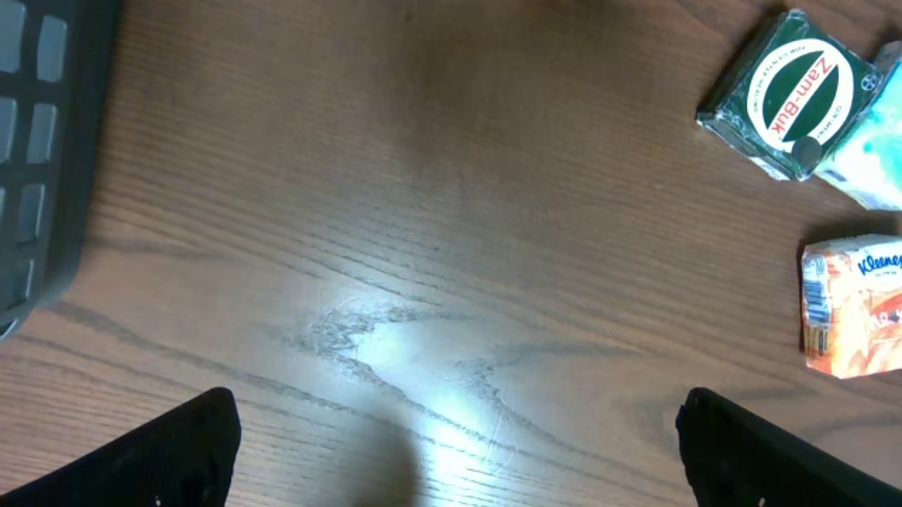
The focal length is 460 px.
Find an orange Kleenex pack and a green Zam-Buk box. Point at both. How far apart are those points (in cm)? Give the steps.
Orange Kleenex pack: pixel (853, 306), depth ≈ 24.7 cm
Green Zam-Buk box: pixel (789, 96), depth ≈ 23.1 cm
Difference in the image plane ≈ 11.9 cm
Depth difference = 24.7 − 23.1 = 1.6 cm
Total distance = √(difference in the image plane² + depth difference²) = √(11.9² + 1.6²) = 12.0 cm
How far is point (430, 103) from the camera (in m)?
0.24
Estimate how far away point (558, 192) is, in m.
0.26
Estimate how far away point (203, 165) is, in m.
0.24
